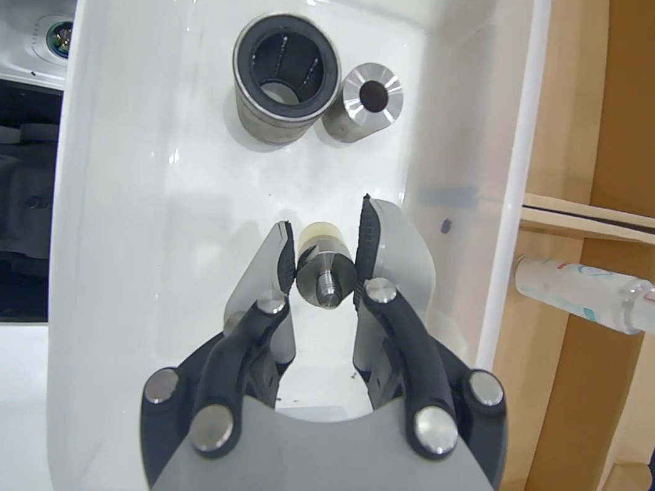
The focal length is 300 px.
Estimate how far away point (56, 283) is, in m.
0.103
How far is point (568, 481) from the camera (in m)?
0.279
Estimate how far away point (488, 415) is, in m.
0.065
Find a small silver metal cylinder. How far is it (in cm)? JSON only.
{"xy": [368, 104], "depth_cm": 17.8}
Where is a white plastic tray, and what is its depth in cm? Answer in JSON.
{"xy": [169, 197], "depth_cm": 19.4}
